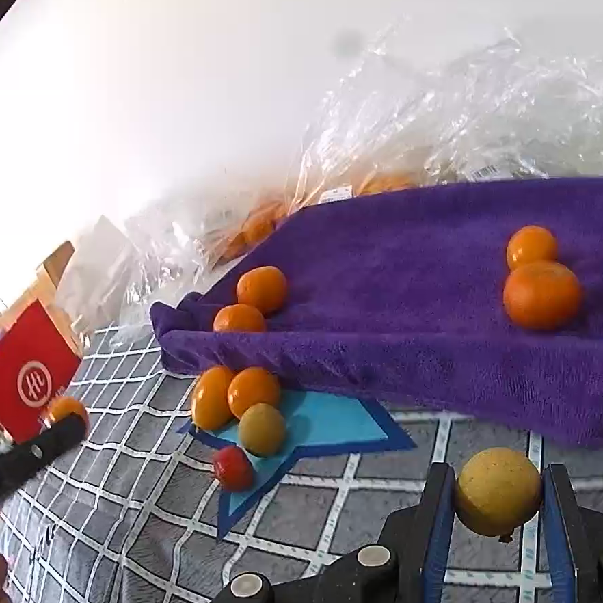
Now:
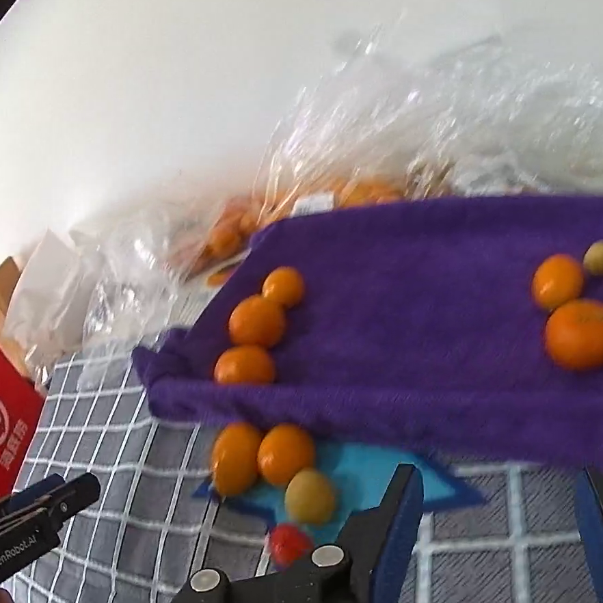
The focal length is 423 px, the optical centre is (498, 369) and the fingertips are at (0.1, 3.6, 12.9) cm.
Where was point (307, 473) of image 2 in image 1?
[260, 407]
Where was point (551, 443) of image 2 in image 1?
[481, 388]
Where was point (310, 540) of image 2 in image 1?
[252, 465]
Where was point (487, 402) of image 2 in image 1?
[420, 341]
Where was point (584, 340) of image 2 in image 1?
[537, 293]
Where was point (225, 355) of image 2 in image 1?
[223, 309]
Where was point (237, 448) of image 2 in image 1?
[214, 388]
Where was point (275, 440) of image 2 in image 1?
[242, 378]
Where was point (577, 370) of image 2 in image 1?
[531, 324]
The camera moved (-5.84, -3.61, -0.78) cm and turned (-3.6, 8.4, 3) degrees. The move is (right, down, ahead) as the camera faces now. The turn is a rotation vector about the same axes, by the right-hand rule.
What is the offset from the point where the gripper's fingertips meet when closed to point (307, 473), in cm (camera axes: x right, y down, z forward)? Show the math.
Same point in image 1: (260, 407)
Lens distortion: too large to triangulate
Depth by eye ≈ 18.6 cm
Right of the camera ≈ -9.3 cm
Down from the camera ≈ 5.1 cm
From the fingertips = (right, down, depth) - fingertips = (-9.3, 5.1, 18.6) - (0.1, 3.6, 12.9) = (-9.4, 1.5, 5.7) cm
Between the fingers? no
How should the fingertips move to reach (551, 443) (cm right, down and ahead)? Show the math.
Same point in image 1: (481, 388)
Lens distortion: small
Without the rotation = (481, 388) rotated by (3.6, -8.4, -3) degrees = (418, 364)
Parallax in x = 418 - 551 = -133 px
Pixels from centre = 418 - 498 = -80 px
Depth = (focal length * move right - pixels from centre * move ahead) / parallax = (423 * (-5.84) - (-80) * (-0.78)) / (-133) = (-2470.32 - 62.4) / (-133) = -2532.72 / (-133) = 19.0 cm
Right of the camera = (x - centre x) * depth / focal length = (551 - 498) * 19.0 / 423 = 2.4 cm
Down from the camera = (y - centre y) * depth / focal length = (443 - 369) * 19.0 / 423 = 3.3 cm
From the fingertips = (right, down, depth) - fingertips = (2.4, 3.3, 19.0) - (0.1, 3.6, 12.9) = (2.3, -0.3, 6.1) cm
Between the fingers? no
